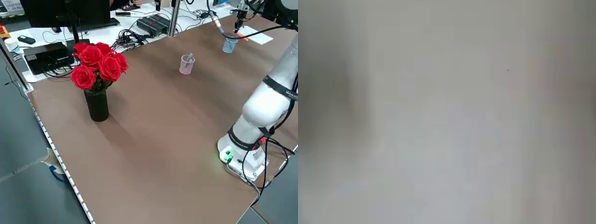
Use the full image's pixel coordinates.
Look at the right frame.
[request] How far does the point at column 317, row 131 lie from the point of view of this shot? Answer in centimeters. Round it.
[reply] 63 cm
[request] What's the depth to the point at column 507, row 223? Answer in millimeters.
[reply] 594 mm
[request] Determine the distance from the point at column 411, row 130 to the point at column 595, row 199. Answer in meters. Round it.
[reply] 0.31 m
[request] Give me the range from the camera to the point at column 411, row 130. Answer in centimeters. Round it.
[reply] 61 cm
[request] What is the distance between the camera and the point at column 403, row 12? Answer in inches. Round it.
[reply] 23 in
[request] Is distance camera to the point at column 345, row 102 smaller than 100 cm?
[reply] yes
